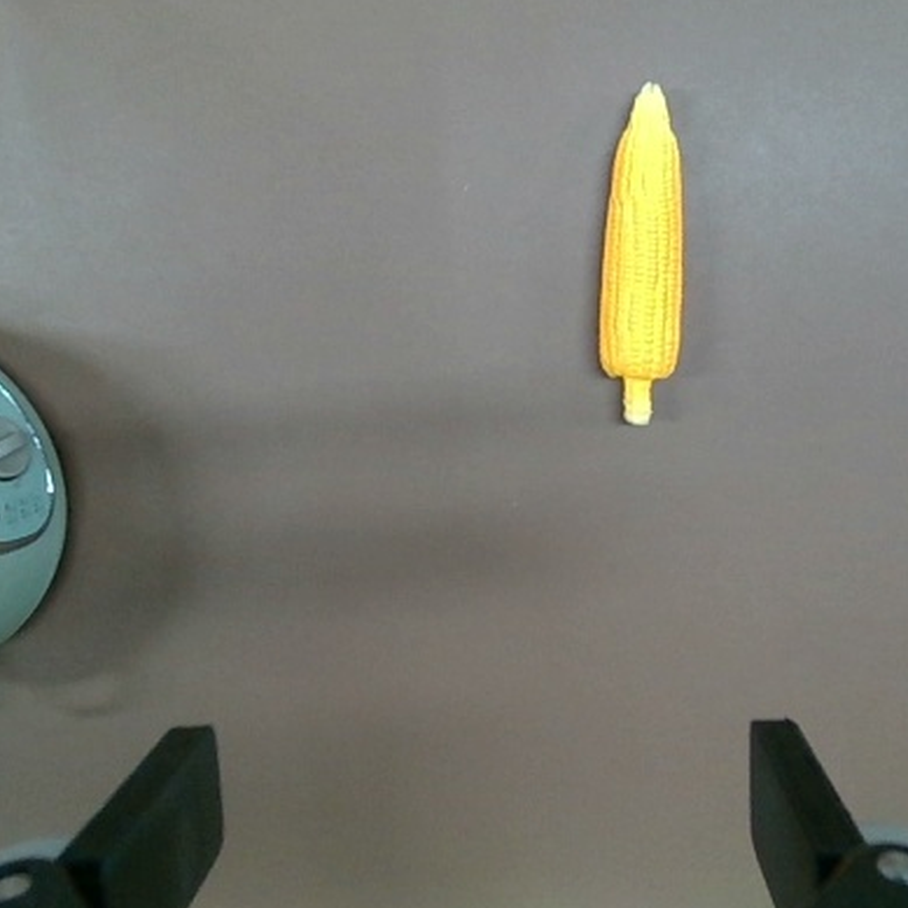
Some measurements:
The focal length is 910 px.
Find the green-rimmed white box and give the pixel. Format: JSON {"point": null}
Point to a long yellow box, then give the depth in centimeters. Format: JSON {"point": null, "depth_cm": null}
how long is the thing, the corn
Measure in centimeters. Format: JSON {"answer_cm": 20.8}
